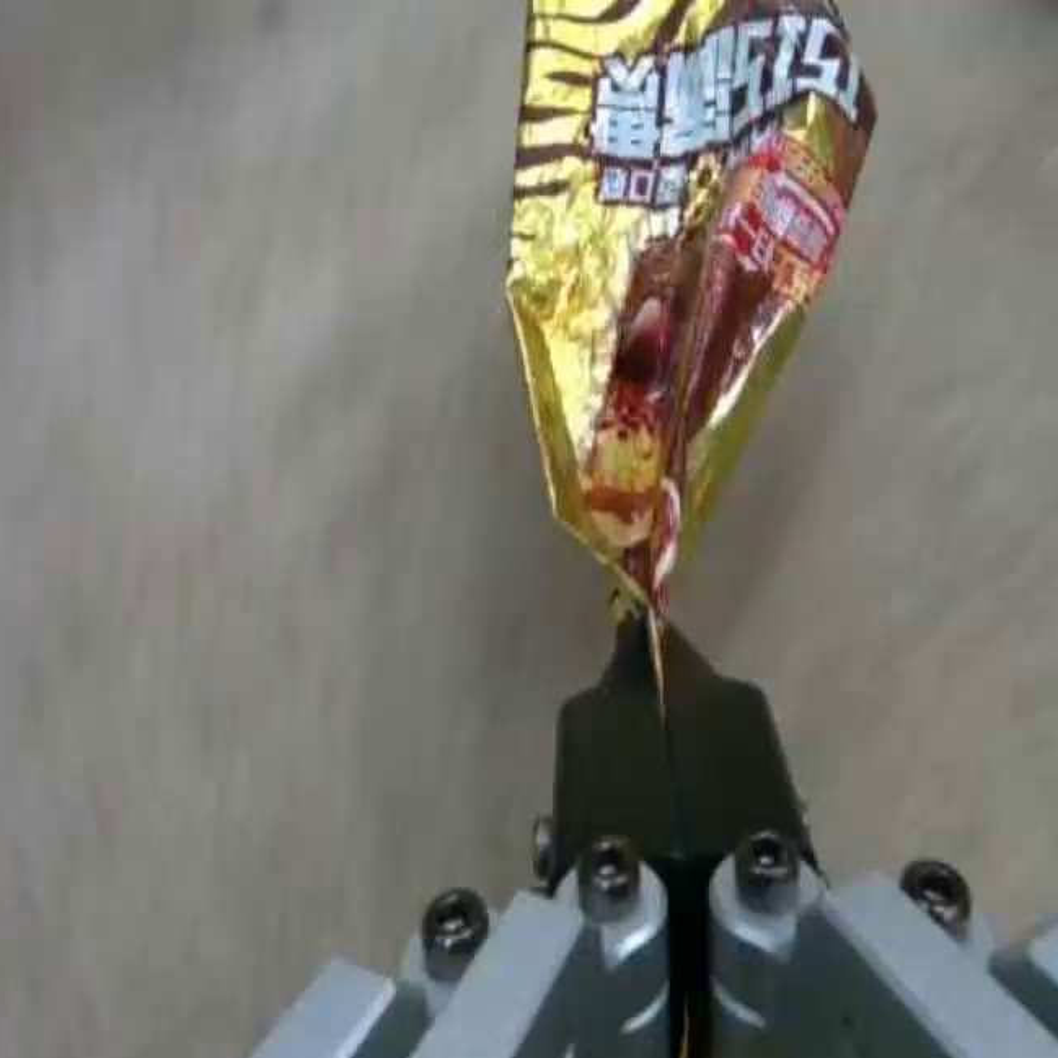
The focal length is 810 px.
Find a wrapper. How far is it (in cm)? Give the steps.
Location: (692, 141)
Edge pixels: (508, 293), (802, 313)
Size in pixels = √((802 − 508)² + (313 − 293)²) = 295 px
Real size ≈ 4.6 cm
Distance from the camera = focal length × real size ÷ size in pixels = 810 × 4.6 ÷ 295 = 12.6 cm
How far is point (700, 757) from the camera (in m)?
0.10
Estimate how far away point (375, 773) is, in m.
0.15
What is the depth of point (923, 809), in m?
0.14
